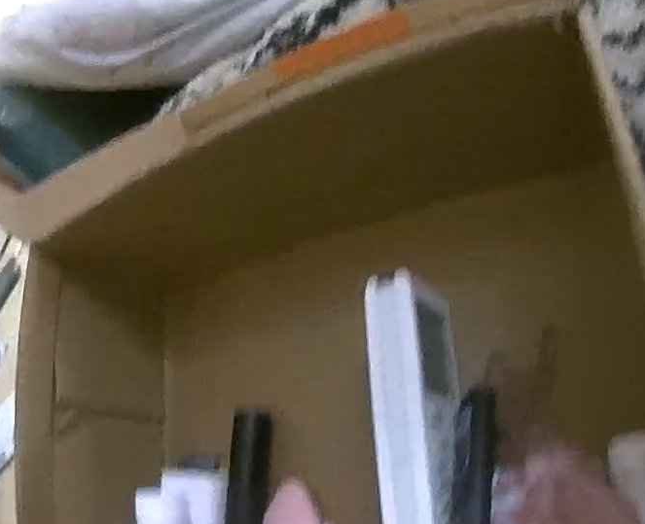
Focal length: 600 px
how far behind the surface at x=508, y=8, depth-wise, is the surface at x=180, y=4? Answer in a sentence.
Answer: Along the optical axis, the surface at x=180, y=4 is offset behind the surface at x=508, y=8 by 0.212 metres.
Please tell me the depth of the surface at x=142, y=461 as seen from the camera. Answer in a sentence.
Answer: The estimated depth of the surface at x=142, y=461 from the camera is 0.319 metres.
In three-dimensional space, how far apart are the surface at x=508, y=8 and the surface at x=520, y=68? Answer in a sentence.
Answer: The real-world distance between the surface at x=508, y=8 and the surface at x=520, y=68 is approximately 0.166 metres.
